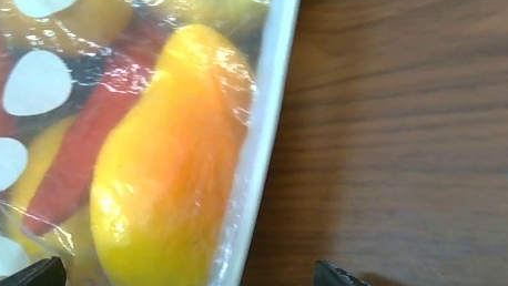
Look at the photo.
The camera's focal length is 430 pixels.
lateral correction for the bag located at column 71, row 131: left
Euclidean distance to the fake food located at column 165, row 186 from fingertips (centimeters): 3
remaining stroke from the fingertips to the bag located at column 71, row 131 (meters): 0.05
